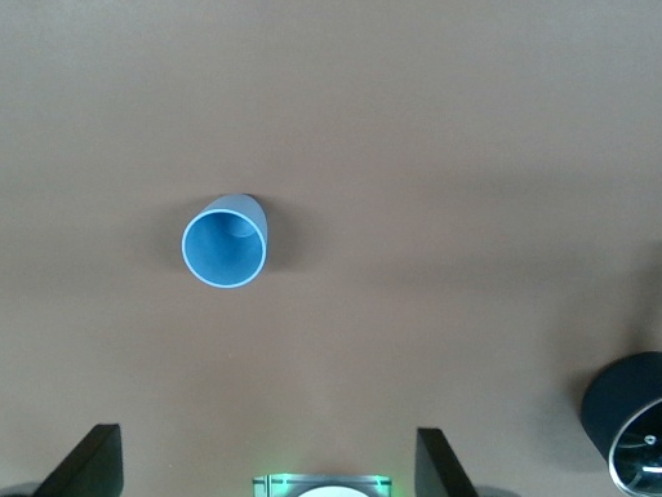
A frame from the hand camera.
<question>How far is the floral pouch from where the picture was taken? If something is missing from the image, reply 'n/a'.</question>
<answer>n/a</answer>
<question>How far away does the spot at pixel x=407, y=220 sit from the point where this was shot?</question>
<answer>56.5 cm</answer>
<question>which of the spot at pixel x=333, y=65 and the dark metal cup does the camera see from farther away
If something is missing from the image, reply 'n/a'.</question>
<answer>the dark metal cup</answer>
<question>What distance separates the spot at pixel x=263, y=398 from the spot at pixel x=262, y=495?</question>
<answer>17.2 cm</answer>
